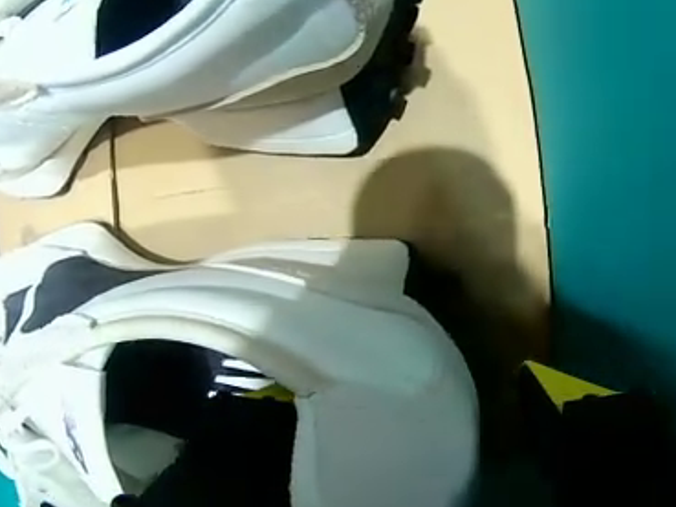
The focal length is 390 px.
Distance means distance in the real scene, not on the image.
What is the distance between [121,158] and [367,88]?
0.444 ft

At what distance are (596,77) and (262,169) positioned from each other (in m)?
0.135

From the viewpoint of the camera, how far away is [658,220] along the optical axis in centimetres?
7.3

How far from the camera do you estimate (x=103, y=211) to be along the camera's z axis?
0.182m

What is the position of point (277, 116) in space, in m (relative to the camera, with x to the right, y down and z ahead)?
(-0.023, -0.047, 0.130)

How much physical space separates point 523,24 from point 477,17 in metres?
0.021

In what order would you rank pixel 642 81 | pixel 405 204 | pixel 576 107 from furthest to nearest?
pixel 405 204 → pixel 576 107 → pixel 642 81

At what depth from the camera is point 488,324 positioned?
159 millimetres

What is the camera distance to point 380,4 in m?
0.082

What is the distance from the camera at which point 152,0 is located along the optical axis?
0.115m

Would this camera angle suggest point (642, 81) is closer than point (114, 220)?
Yes

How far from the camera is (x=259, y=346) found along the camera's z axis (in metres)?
0.085

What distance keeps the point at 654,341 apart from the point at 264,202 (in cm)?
15.5

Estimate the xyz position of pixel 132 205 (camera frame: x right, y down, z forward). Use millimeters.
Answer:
(-107, -22, 179)

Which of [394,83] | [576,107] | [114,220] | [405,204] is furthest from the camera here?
[114,220]

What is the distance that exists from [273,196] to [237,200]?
1.8 centimetres

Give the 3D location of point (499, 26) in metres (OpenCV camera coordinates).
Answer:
(0.068, -0.103, 0.143)

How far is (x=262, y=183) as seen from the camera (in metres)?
0.167

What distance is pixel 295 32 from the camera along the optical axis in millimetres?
78

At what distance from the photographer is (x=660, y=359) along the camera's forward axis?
75 millimetres

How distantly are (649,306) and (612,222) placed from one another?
3.0 cm

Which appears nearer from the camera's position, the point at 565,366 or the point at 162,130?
the point at 565,366

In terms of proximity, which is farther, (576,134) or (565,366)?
(565,366)
